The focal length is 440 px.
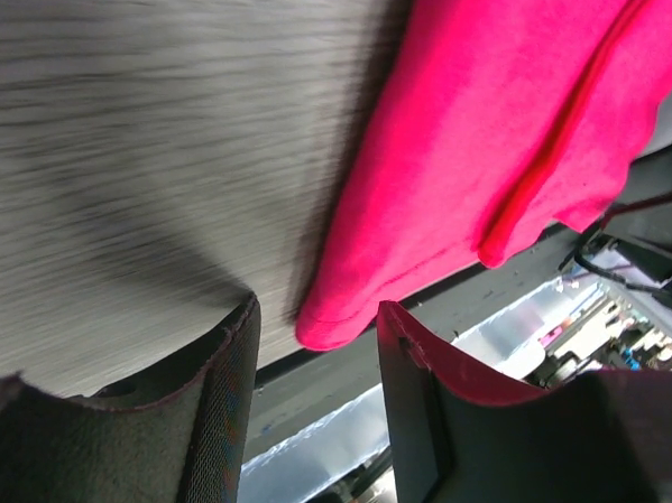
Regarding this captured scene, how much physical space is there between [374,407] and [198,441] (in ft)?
1.119

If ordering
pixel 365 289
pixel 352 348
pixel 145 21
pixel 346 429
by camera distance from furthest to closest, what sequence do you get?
pixel 346 429, pixel 352 348, pixel 365 289, pixel 145 21

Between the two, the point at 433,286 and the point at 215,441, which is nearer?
the point at 215,441

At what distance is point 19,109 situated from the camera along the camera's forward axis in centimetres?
6.5

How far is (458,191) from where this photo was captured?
15.1cm

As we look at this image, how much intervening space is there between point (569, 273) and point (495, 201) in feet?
1.126

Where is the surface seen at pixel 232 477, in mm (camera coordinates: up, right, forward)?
(-51, -23, 98)

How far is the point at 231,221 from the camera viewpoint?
0.365 feet

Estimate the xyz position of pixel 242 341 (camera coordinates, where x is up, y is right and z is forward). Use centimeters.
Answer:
(-2.3, -2.4, 11.3)

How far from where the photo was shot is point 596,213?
234mm

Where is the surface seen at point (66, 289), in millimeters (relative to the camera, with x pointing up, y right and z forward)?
(-8, -59, 95)

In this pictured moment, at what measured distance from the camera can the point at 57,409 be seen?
0.126ft

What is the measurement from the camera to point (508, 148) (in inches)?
5.95

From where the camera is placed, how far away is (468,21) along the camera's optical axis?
3.64 inches

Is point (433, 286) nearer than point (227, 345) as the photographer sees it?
No

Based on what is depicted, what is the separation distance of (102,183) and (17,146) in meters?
0.016

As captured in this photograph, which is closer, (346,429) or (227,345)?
(227,345)

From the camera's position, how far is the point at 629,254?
430mm

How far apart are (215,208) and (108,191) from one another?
2.6cm

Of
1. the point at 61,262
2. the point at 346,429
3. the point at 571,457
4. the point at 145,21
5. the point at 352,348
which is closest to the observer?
the point at 571,457

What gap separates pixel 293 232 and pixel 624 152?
17.2 centimetres

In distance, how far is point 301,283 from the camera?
0.157m
